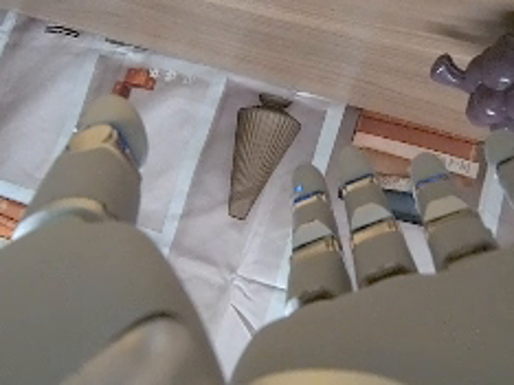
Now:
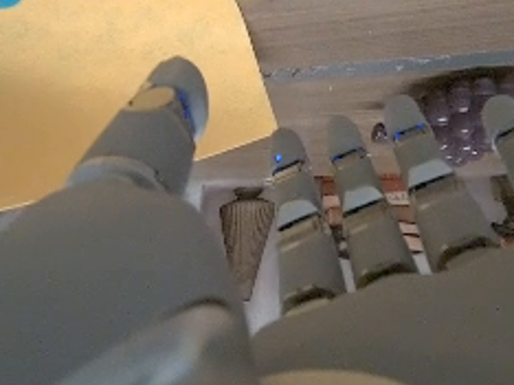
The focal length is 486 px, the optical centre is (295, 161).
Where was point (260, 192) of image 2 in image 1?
[287, 105]
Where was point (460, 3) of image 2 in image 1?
out of view
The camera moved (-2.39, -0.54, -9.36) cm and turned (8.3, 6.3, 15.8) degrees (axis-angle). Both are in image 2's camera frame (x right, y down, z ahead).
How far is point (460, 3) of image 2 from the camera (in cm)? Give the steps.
Match in image 1: out of view, so can't triangulate
Estimated depth ≈ 28.4 cm
